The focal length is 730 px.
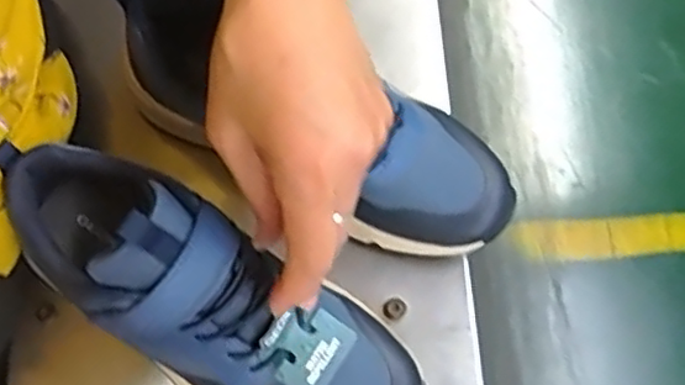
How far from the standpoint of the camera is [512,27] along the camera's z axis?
50.2 cm

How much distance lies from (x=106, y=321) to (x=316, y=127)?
5.82 inches

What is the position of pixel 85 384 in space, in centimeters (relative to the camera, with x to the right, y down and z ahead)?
(-14.5, 10.9, 40.7)

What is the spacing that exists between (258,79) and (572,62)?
0.954 feet

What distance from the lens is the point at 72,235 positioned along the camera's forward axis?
0.400 m

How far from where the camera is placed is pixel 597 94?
0.495 meters

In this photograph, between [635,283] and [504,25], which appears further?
[504,25]

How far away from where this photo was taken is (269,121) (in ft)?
0.920

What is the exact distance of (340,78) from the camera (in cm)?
29.1

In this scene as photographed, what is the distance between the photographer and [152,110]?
17.09 inches

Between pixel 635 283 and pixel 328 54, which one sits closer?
pixel 328 54

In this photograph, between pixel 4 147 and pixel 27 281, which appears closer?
pixel 4 147

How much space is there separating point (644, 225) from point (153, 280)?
1.011ft

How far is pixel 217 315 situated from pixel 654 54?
0.345 m

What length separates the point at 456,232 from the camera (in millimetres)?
403

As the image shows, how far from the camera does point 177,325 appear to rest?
342 mm

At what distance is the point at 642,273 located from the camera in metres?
0.459

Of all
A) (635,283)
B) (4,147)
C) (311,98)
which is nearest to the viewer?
(311,98)

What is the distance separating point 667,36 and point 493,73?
122 mm

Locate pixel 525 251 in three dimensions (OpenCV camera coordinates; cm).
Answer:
(11.2, 3.6, 45.9)

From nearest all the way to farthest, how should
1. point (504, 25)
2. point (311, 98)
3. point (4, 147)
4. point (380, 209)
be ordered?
point (311, 98), point (4, 147), point (380, 209), point (504, 25)

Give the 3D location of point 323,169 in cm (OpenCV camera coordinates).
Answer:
(-0.7, -0.9, 28.4)

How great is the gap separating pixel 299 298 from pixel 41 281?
0.606 feet
